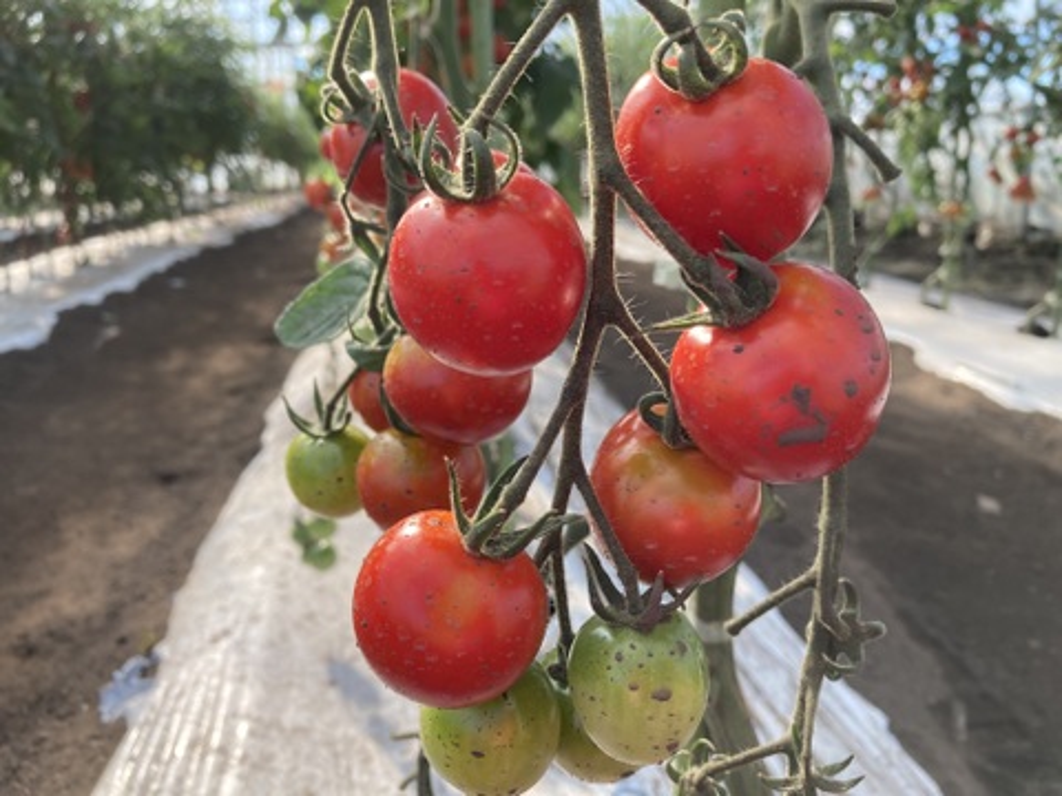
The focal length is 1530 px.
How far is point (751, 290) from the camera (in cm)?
21.5
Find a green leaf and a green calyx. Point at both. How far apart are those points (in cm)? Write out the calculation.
Green leaf: at (324, 306), depth ≈ 29.8 cm
Green calyx: at (467, 164), depth ≈ 22.1 cm
Difference across the image ≈ 3.5 cm
Depth difference = 29.8 − 22.1 = 7.7 cm
Distance = √(difference across the image² + depth difference²) = √(3.5² + 7.7²) = 8.5 cm
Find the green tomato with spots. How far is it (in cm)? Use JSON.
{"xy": [638, 686], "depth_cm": 23.6}
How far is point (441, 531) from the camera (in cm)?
23.5
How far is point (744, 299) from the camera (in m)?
0.216
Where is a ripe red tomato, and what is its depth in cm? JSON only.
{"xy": [786, 381], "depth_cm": 21.1}
